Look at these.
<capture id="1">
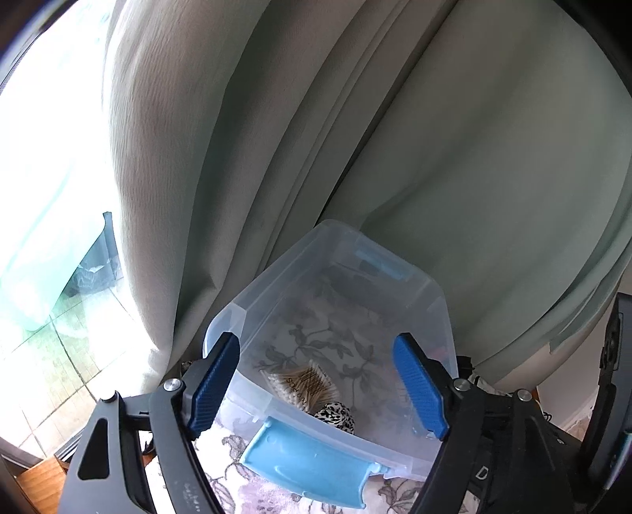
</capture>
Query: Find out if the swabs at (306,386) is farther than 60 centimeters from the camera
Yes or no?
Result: No
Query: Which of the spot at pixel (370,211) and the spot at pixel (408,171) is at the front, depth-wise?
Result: The spot at pixel (408,171)
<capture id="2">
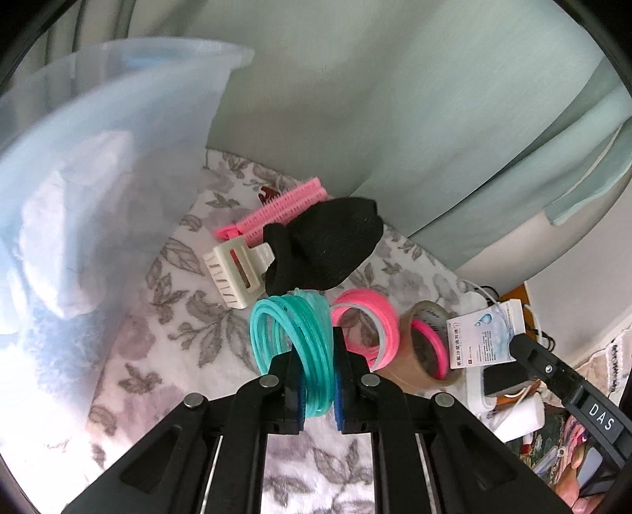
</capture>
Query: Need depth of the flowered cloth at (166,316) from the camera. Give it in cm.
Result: Approx. 16.4 centimeters
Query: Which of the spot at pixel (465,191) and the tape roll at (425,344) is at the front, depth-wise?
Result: The tape roll at (425,344)
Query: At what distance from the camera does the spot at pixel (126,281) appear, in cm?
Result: Approx. 14.0 centimeters
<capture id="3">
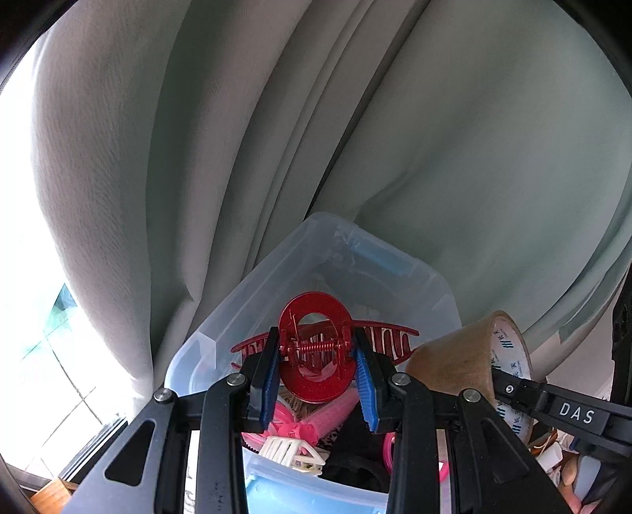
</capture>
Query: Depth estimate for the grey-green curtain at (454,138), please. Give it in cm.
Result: Approx. 23.6 centimeters
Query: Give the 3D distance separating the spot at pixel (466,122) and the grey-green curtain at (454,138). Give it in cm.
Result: Approx. 2.9 centimeters
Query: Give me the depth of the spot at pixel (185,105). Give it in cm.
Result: Approx. 11.9 centimeters
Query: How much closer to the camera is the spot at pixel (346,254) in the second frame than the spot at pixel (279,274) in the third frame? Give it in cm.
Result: 9.6 centimeters
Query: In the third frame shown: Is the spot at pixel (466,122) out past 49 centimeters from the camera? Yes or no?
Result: No
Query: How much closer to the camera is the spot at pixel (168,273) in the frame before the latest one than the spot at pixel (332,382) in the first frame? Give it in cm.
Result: 14.7 centimeters
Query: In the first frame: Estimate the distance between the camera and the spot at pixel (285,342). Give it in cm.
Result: Approx. 35.5 centimeters
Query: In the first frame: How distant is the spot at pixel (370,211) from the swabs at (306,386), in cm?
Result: Approx. 30.7 centimeters
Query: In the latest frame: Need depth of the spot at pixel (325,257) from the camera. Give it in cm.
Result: Approx. 32.5 centimeters
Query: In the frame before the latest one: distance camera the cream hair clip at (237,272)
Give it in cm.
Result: Approx. 17.5 centimeters
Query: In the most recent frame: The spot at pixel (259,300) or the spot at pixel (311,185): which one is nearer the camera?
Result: The spot at pixel (259,300)
